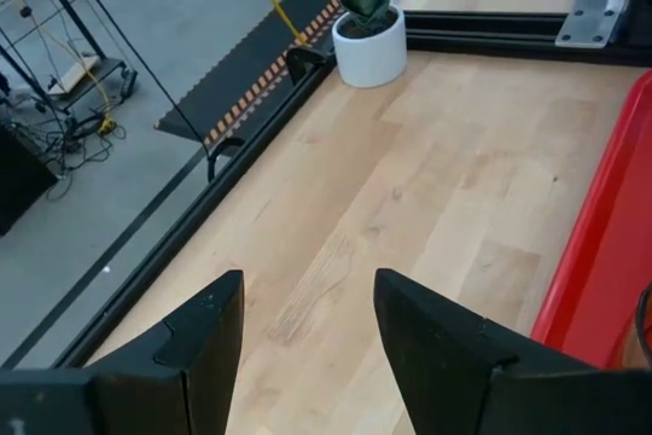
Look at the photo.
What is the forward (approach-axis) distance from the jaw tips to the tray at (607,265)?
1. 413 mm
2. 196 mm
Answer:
2. 196 mm
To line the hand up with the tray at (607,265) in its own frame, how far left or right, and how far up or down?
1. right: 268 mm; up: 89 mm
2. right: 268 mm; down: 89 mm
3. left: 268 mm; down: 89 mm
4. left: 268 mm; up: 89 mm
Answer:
2. right: 268 mm; down: 89 mm
